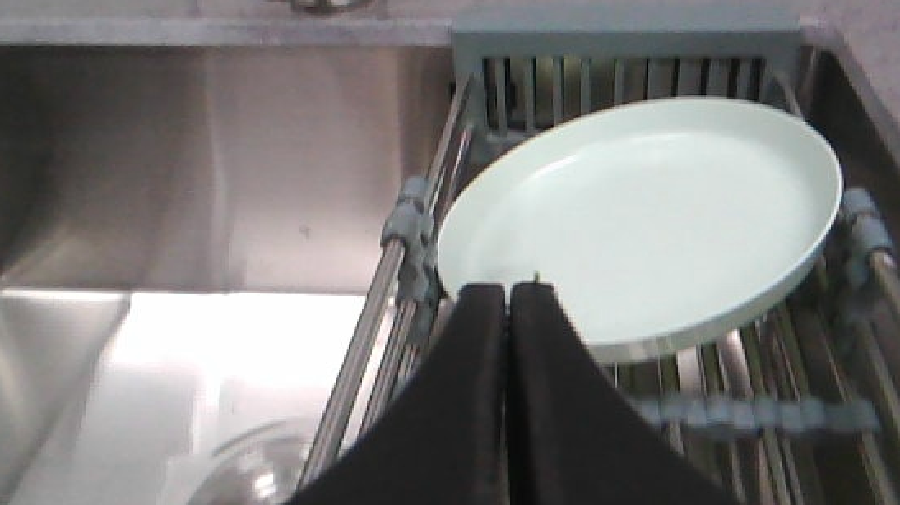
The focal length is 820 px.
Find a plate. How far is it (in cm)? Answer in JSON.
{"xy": [672, 217], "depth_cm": 39.4}
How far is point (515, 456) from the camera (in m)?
0.097
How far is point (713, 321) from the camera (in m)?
0.301
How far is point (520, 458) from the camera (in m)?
0.088
